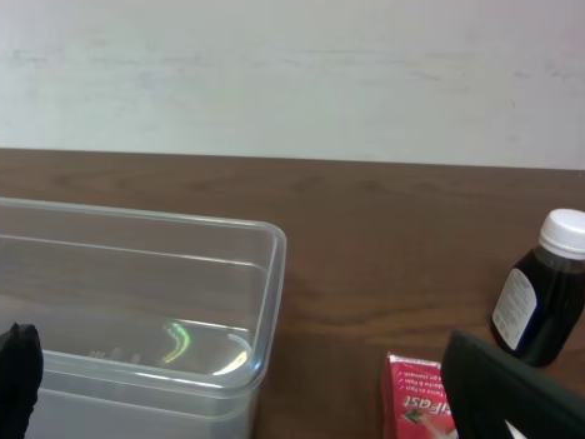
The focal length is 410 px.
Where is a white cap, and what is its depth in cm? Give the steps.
Location: (574, 230)
Edges: (564, 257), (579, 211)
Size in pixels = √((579 − 564)² + (257 − 211)²) = 48 px
Actual size ≈ 3.1 cm
Depth = focal length × actual size / size in pixels = 410 × 3.1 / 48 = 26.5 cm
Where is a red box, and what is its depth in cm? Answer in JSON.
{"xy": [418, 419], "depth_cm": 22.3}
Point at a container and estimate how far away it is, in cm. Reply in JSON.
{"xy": [143, 288], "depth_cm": 32.7}
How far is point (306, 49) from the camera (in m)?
0.517
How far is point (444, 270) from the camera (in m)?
0.384
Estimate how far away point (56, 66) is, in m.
0.571
